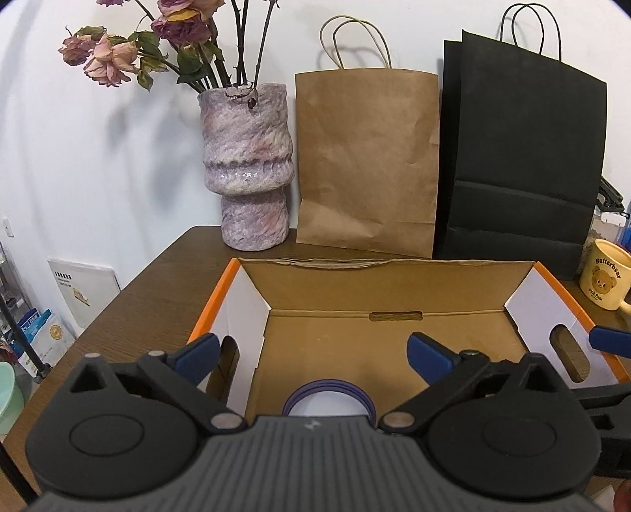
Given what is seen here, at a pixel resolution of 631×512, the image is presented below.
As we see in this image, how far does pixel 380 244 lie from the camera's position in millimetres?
422

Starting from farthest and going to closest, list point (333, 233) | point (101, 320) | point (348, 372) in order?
point (333, 233) > point (101, 320) > point (348, 372)

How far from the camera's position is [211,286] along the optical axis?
1.195 feet

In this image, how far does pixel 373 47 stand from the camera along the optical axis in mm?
354

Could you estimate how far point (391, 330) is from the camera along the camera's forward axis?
0.291 m

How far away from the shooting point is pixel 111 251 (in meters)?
0.669

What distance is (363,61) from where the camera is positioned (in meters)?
0.369

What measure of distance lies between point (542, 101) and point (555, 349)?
12.02 inches

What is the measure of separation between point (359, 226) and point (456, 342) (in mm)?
222

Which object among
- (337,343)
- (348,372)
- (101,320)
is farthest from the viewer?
(101,320)

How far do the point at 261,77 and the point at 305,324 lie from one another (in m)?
0.388

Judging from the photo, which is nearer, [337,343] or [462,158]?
[337,343]

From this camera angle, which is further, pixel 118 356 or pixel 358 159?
pixel 358 159

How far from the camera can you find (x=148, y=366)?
0.080 m

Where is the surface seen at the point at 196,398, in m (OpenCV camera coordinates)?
(-0.031, 0.036, 0.067)

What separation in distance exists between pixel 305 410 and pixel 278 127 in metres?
0.337

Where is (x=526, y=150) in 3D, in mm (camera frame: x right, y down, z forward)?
(278, -147, 290)

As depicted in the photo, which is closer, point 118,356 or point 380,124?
point 118,356

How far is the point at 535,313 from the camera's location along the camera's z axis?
247mm

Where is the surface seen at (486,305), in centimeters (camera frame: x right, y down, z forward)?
(20.0, 4.9, 29.8)

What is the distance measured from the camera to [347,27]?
34.2 cm

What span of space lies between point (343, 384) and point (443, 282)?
0.494 ft

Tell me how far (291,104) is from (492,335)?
427mm
